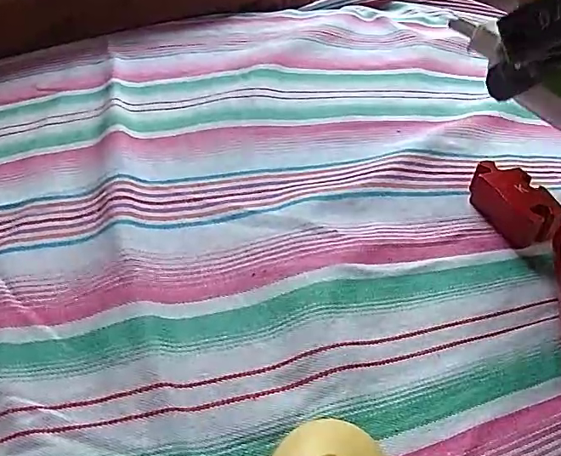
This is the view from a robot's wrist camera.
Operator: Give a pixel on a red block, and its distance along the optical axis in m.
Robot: (516, 207), 0.209 m
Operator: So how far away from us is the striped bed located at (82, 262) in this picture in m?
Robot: 0.176
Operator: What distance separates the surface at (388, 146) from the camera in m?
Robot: 0.258
